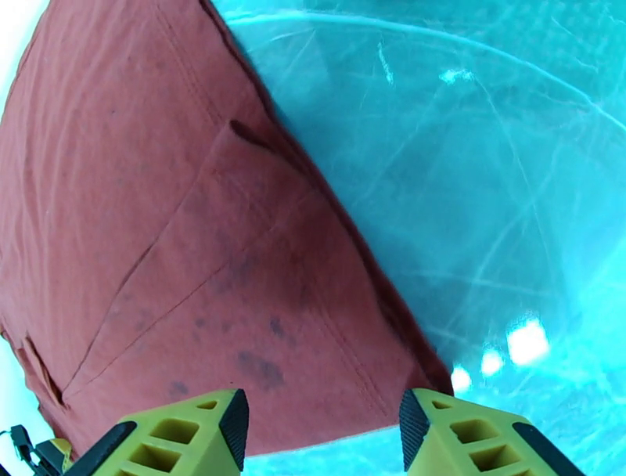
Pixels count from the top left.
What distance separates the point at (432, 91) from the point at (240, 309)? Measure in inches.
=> Approximately 4.2 in
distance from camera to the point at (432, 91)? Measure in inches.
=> Approximately 3.5 in
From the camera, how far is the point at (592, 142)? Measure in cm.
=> Approximately 7.4 cm
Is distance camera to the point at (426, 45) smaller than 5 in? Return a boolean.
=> True
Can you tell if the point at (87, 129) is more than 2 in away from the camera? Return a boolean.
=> True
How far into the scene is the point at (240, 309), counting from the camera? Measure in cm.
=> Approximately 12.7 cm
